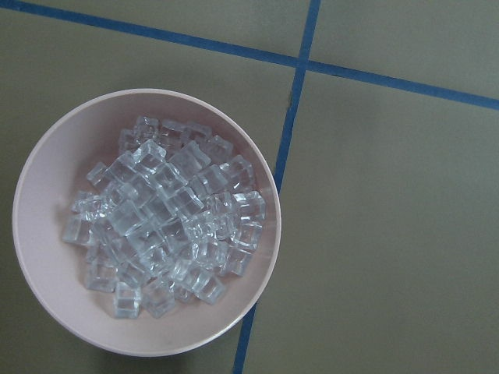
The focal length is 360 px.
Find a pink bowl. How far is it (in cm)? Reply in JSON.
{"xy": [82, 139], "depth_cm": 29.9}
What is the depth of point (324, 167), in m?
0.364
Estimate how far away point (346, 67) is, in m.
0.361
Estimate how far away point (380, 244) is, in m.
0.366
